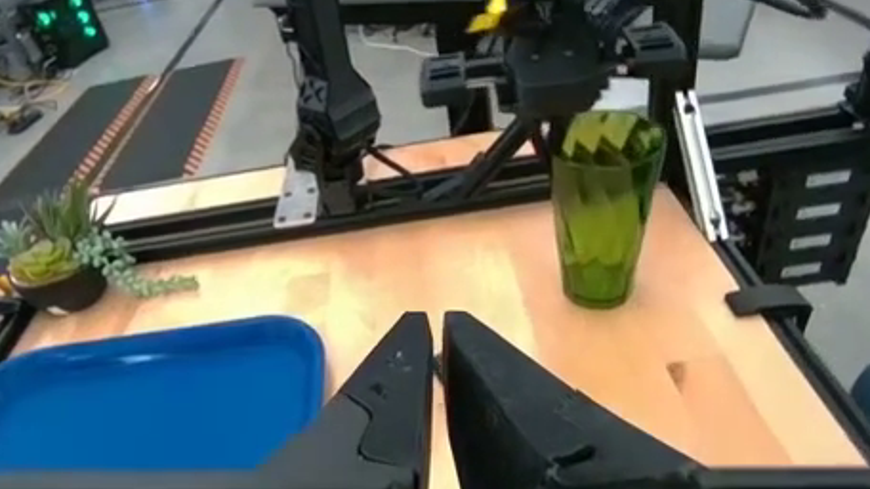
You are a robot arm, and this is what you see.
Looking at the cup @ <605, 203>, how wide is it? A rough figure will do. 8 cm
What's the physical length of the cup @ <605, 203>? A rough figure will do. 17 cm
